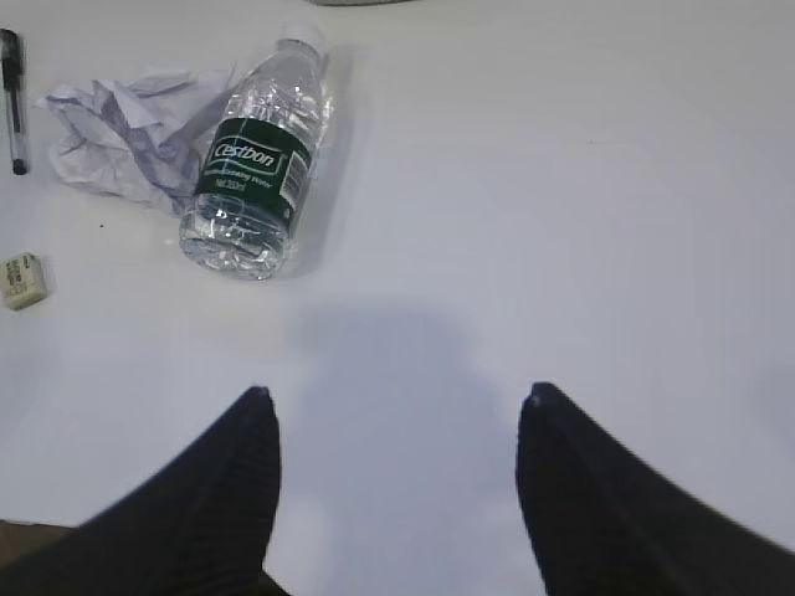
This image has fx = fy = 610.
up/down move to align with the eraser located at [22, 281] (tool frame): down by 93 millimetres
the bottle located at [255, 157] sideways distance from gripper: left by 75 millimetres
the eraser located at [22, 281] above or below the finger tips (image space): above
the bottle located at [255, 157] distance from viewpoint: 351 millimetres
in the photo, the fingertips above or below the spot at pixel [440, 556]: above
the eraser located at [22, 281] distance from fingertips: 361 millimetres
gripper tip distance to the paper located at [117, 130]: 289 millimetres
